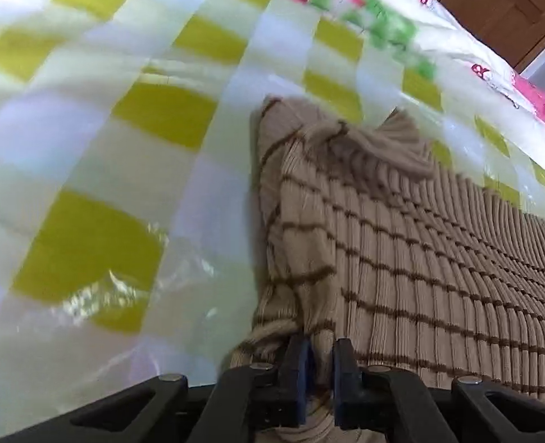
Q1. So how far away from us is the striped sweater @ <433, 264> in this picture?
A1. 233 mm

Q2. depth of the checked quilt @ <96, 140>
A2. 196 mm

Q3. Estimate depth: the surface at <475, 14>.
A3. 2320 mm

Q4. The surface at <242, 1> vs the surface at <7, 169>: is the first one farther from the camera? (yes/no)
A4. yes

